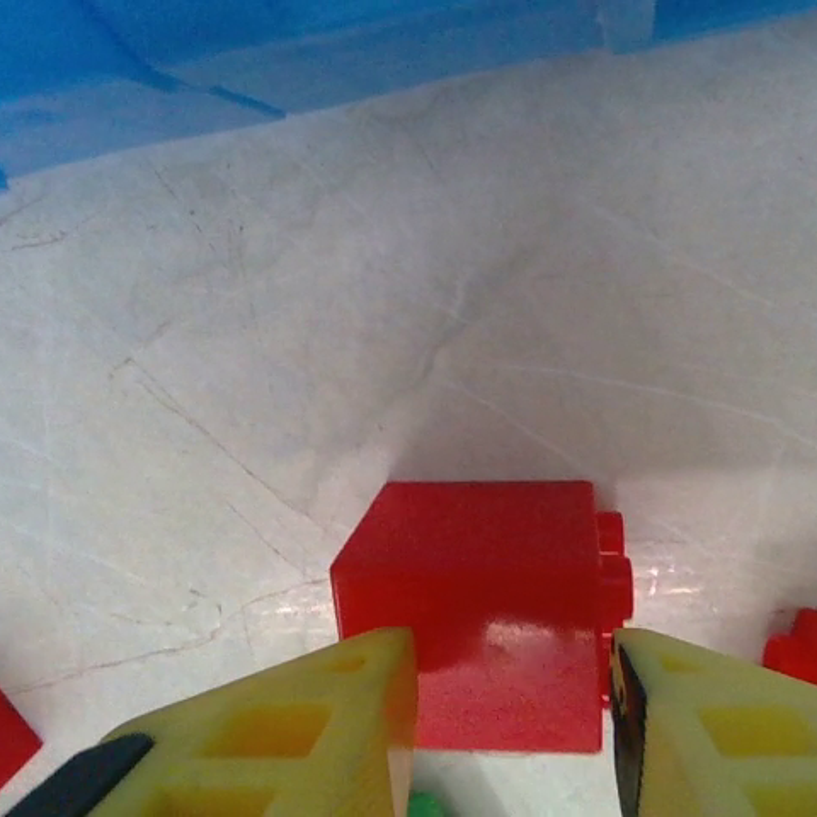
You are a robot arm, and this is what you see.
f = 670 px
[request] To grasp the red lego at (x=506, y=574), what opening width is needed? A rough figure will do. Use a full sentence.
[reply] The width of the red lego at (x=506, y=574) is 4 cm.
[request] What's the z-distance of the red lego at (x=506, y=574) from the camera? A rough figure will do. Use a full sentence.
[reply] The camera is separated from the red lego at (x=506, y=574) by 9 cm.
